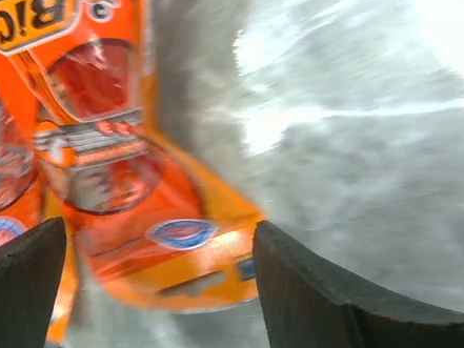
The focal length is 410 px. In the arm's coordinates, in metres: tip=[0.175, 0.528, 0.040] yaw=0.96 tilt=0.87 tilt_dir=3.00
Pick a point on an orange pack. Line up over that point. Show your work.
Orange pack: pixel (49, 2)
Spot straight below the gripper: (156, 229)
Gap right in the picture ≈ -0.010 m
Gap up in the picture ≈ 0.071 m
Picture right, in the arm's axes = (cos(yaw), sin(yaw)) = (cos(0.96), sin(0.96)) = (0.574, 0.819)
Picture up, in the arm's axes = (-sin(yaw), cos(yaw)) = (-0.819, 0.574)
Move = gap right × picture right + gap up × picture up = -0.010 × (0.574, 0.819) + 0.071 × (-0.819, 0.574) = (-0.064, 0.033) m
Target = tip + move = (0.175, 0.528) + (-0.064, 0.033) = (0.111, 0.561) m
Distance to move = √((-0.064)² + 0.033²) = 0.072 m
Lined up to begin with (within 0.02 m)? 0.072 ≥ 0.02, so no
